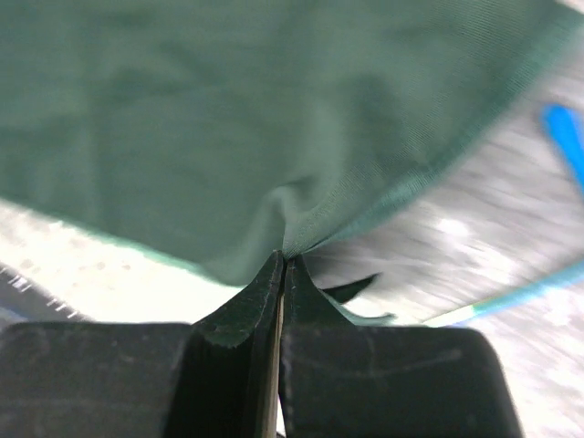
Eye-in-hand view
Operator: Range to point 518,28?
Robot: 5.8 inches.
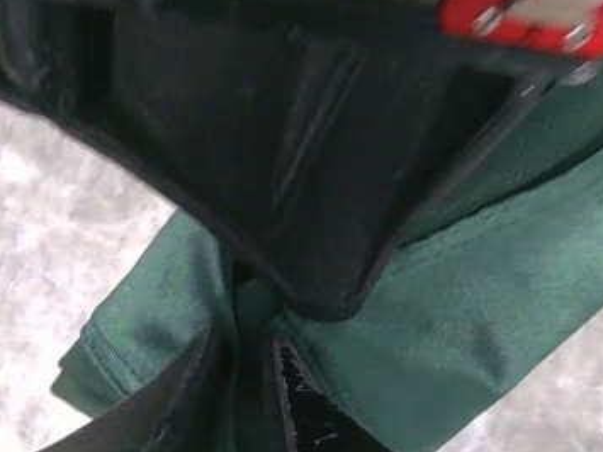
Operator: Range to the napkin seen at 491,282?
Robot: 6.7 inches.
